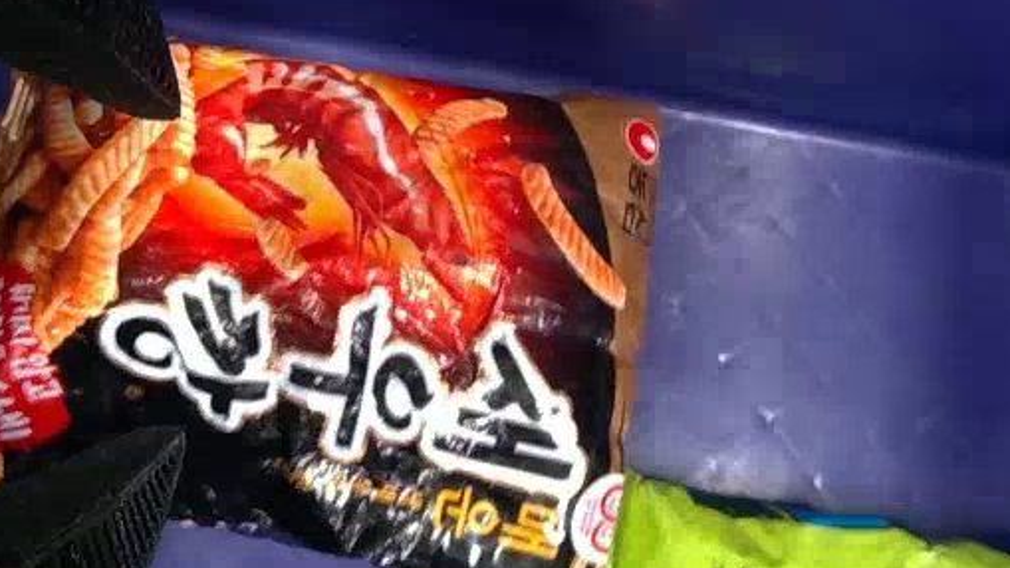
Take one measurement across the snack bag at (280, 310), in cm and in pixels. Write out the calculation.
True span ~ 13.7 cm
Edges: (240, 529), (327, 66)
Span in the image = sqrt((327 - 240)**2 + (529 - 66)**2) = 471 px
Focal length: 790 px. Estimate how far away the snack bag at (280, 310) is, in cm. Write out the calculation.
Distance from the camera = focal length * true span / span in the image = 790 * 13.7 / 471 = 23.0 cm
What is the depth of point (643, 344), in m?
0.275
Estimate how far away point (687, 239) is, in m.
0.284
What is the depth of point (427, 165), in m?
0.228
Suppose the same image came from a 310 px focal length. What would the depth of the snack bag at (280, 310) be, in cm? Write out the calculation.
Distance from the camera = focal length * true span / span in the image = 310 * 13.7 / 471 = 9.0 cm
